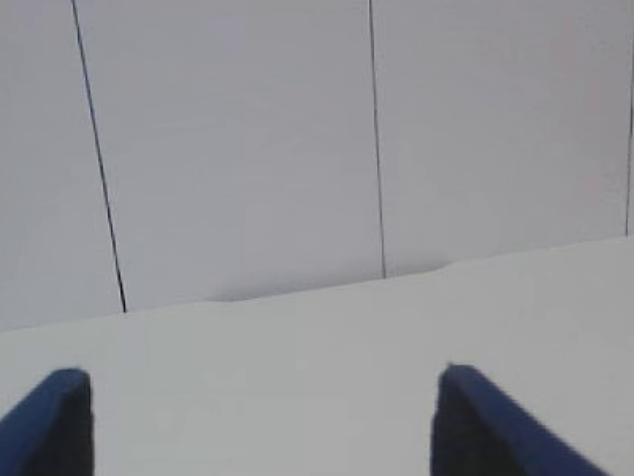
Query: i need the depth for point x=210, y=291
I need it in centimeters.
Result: 114.1 cm
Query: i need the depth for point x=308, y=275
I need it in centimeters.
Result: 116.8 cm
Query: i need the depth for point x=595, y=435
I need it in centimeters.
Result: 78.0 cm
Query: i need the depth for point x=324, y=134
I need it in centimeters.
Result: 110.0 cm
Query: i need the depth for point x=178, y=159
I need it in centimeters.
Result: 106.7 cm
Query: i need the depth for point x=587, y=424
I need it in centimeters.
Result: 79.7 cm
